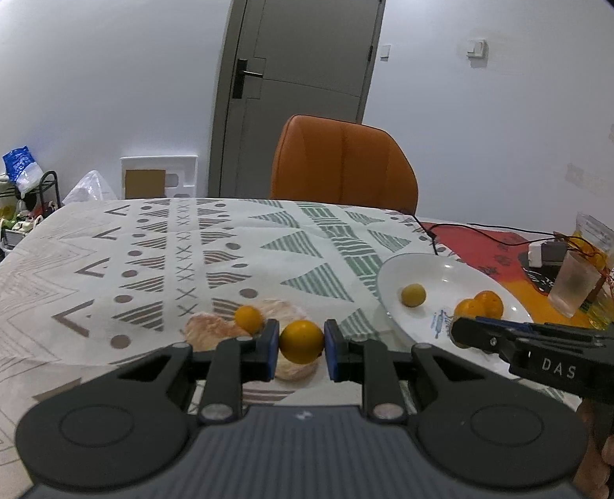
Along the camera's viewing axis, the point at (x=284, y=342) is 0.129 m out.
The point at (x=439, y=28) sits 0.967 m from the camera.
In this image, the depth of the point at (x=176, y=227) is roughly 0.380 m.
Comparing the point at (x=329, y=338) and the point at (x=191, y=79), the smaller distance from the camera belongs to the point at (x=329, y=338).
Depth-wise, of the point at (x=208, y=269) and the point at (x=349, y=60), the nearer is the point at (x=208, y=269).
